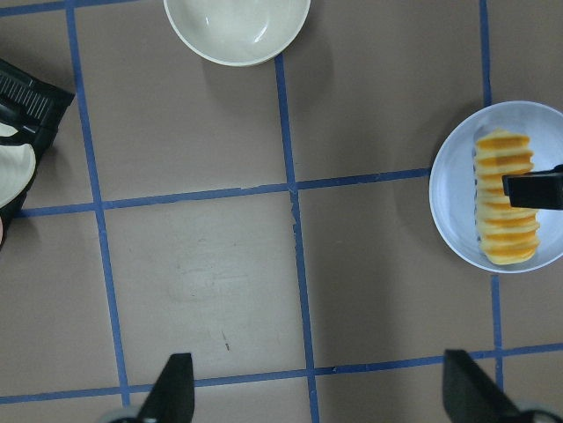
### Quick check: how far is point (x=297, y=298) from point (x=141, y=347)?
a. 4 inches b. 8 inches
b.

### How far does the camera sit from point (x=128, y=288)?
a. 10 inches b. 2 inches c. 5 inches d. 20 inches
d.

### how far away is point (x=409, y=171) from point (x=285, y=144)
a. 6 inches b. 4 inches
a.

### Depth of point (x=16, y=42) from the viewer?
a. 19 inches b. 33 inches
a.

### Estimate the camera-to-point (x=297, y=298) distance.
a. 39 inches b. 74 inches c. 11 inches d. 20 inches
d.

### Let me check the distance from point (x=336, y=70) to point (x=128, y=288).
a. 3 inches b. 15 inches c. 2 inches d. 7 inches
b.

